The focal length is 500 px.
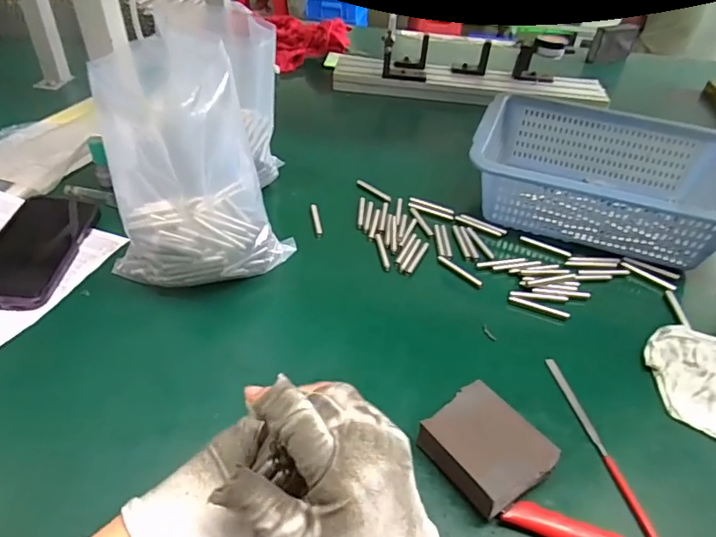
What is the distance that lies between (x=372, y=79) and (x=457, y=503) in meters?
0.76

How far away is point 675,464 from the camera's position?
0.39 meters

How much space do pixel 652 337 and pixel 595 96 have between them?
1.950 feet

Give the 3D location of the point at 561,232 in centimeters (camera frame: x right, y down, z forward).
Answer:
(24.5, -4.4, 60.5)

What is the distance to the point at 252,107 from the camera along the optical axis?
543 mm

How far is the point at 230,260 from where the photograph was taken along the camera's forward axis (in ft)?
1.57

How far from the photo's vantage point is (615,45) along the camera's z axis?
1.10 metres

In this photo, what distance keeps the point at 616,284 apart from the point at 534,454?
0.902 ft

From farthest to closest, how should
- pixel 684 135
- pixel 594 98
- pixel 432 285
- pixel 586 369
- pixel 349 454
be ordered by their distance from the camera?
pixel 594 98 > pixel 684 135 > pixel 432 285 > pixel 586 369 > pixel 349 454

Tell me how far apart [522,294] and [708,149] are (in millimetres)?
355

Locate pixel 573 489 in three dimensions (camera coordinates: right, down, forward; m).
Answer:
(0.158, 0.163, 0.369)

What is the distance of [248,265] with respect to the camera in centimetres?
50.6

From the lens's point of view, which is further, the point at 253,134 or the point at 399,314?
the point at 253,134

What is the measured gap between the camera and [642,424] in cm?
42.0

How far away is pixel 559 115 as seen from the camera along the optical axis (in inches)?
27.87

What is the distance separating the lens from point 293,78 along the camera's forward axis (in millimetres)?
983

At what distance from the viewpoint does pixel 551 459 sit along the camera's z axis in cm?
35.5

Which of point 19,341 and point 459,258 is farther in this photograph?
point 459,258

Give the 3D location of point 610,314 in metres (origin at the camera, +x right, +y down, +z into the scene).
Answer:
(0.257, 0.047, 0.511)

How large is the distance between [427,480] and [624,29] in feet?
3.65

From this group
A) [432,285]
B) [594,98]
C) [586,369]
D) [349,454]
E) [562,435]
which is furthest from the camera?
[594,98]

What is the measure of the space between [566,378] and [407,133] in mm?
671
